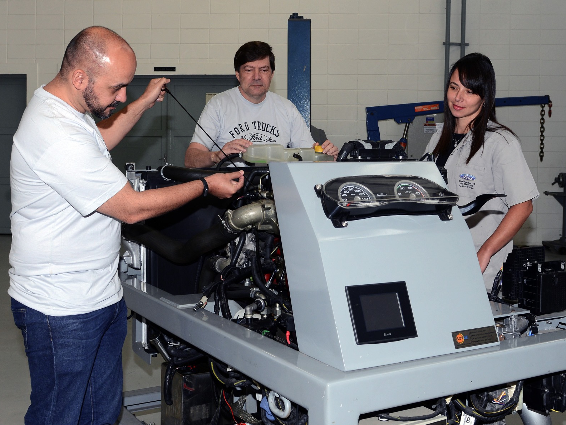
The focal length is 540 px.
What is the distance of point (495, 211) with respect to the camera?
186cm

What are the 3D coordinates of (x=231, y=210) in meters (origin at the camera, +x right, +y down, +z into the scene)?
(-0.15, -0.01, 1.57)

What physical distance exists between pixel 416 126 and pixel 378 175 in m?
5.60

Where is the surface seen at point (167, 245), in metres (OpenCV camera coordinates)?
(-0.41, 0.12, 1.92)

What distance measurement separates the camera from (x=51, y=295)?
4.77ft

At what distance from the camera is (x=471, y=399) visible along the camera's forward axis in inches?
53.5

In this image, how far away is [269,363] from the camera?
3.87 feet

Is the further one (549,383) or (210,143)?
(210,143)

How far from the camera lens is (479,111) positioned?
1928mm

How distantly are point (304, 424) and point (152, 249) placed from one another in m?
0.95

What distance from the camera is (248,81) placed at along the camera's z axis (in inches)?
99.6

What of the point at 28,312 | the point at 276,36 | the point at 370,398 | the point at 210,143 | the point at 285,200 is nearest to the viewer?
the point at 370,398

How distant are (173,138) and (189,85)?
73 cm

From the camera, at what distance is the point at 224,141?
8.24 ft

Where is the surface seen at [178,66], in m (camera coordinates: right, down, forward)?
(-1.37, -1.92, 7.08)

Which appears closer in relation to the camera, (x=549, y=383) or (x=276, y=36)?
(x=549, y=383)

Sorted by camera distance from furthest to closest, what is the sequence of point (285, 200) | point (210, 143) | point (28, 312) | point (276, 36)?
point (276, 36)
point (210, 143)
point (28, 312)
point (285, 200)

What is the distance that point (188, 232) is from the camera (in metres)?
2.08

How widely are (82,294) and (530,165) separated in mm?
6952

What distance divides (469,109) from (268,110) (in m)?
1.01

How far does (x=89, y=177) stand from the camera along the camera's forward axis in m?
1.34

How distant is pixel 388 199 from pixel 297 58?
3.25m

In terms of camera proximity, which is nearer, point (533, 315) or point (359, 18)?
point (533, 315)
